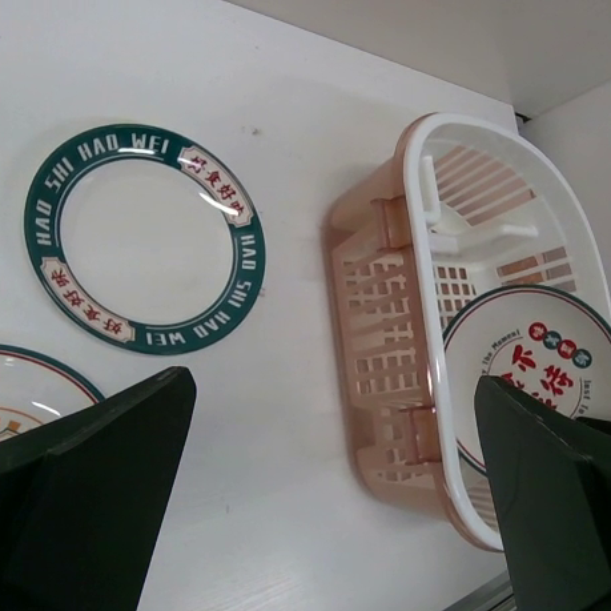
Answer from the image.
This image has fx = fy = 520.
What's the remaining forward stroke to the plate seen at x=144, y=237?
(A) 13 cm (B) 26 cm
B
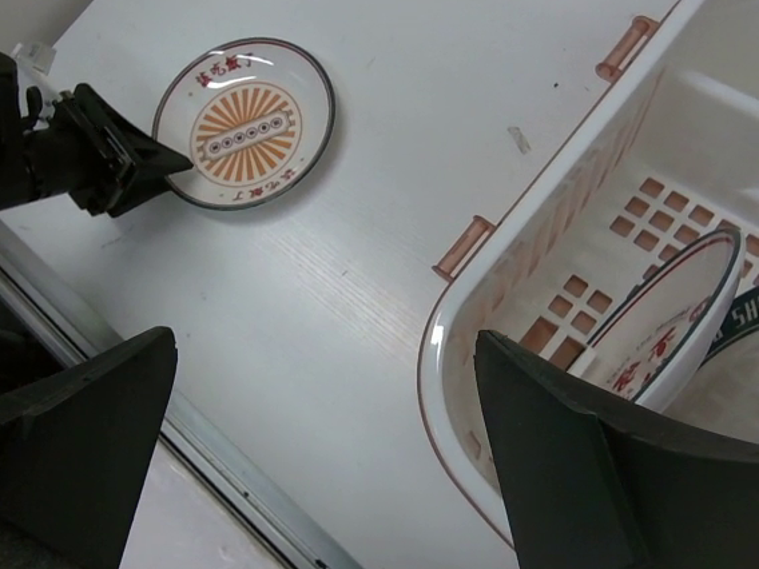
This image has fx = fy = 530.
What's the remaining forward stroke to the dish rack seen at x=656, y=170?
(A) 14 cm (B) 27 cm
B
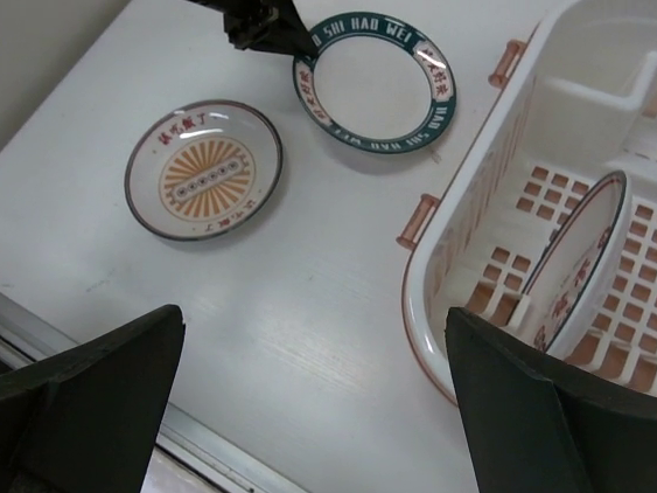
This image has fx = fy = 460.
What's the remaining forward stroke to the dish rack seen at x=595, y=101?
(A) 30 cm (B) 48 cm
A
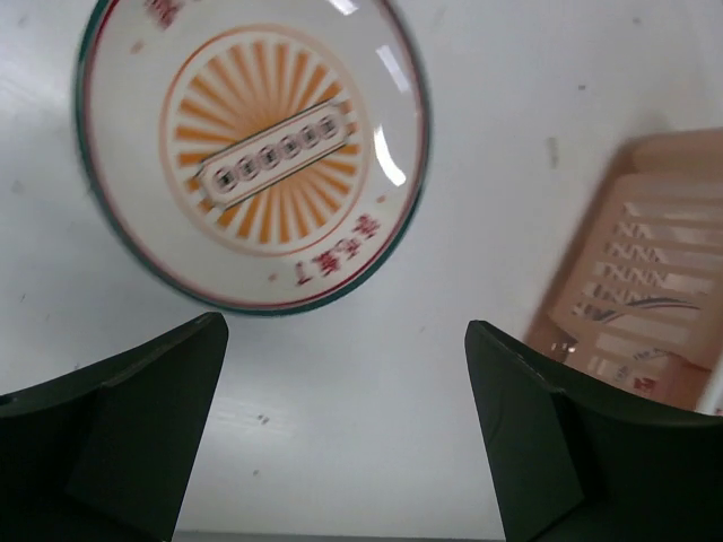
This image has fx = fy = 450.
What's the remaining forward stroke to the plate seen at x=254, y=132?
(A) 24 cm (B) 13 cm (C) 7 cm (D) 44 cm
B
